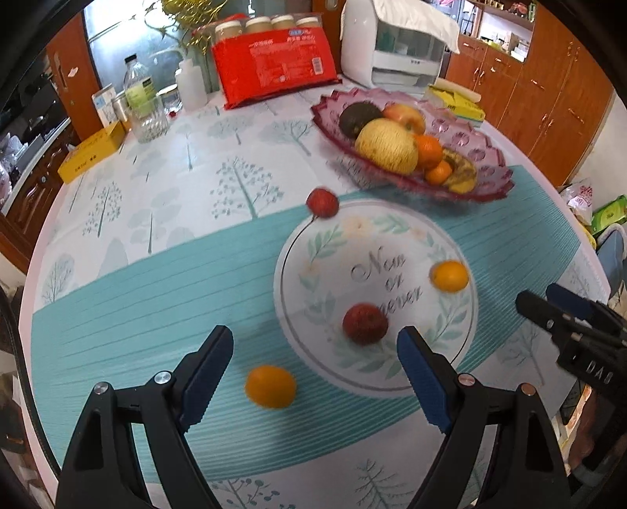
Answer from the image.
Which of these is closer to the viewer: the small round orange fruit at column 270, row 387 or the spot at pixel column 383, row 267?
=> the small round orange fruit at column 270, row 387
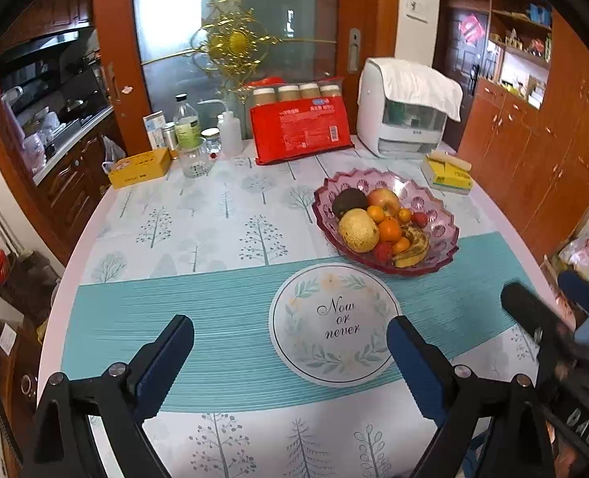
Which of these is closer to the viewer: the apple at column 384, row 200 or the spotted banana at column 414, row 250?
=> the spotted banana
